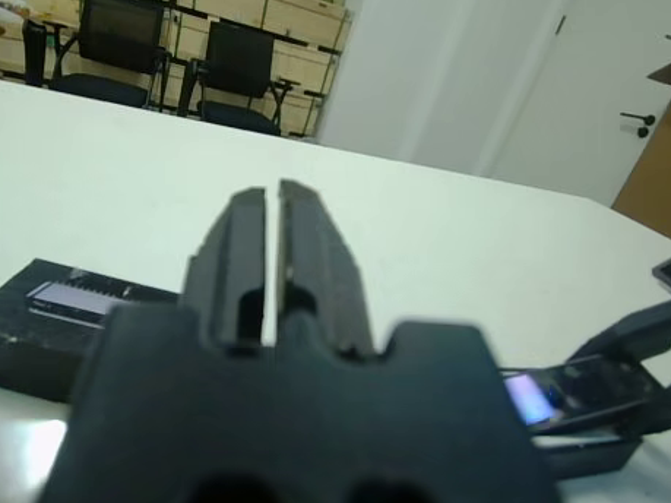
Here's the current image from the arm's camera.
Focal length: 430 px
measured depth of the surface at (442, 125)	301 centimetres.
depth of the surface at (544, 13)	273 centimetres.
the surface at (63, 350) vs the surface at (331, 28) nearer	The surface at (63, 350).
